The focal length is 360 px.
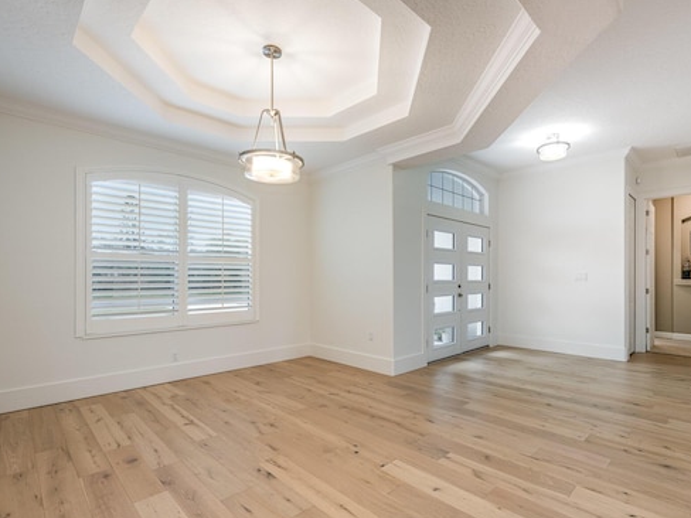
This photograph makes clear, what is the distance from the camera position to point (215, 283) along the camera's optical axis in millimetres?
4682

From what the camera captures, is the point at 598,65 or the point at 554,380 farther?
the point at 554,380

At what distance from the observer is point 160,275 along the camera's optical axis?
14.0ft

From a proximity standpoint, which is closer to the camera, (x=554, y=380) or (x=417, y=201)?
(x=554, y=380)

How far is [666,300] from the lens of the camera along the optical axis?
22.0 feet

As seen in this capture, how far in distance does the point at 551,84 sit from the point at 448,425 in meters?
2.88

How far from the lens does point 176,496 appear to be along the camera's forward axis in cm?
201

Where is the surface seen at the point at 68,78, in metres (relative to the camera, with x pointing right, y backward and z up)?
(-2.13, -3.05, 1.39)

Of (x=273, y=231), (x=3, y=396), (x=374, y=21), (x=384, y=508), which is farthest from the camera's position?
(x=273, y=231)

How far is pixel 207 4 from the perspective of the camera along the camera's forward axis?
2449 mm

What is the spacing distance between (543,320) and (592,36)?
14.6 feet

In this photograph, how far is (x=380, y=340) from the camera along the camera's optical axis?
455 centimetres

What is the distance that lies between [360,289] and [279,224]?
153 cm

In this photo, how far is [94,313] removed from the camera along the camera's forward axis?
3.83 metres

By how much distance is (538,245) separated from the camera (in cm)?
563

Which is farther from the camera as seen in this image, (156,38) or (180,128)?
(180,128)

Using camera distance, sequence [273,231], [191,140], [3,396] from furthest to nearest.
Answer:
[273,231] > [191,140] > [3,396]

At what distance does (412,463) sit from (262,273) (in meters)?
3.44

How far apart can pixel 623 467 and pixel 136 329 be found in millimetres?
4442

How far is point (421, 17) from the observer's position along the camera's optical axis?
2.17m

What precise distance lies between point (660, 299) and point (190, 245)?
8.51 m

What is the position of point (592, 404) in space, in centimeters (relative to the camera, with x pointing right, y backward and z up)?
(230, -316, -135)

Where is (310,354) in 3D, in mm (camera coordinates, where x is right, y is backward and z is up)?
(-499, -5497, -1452)
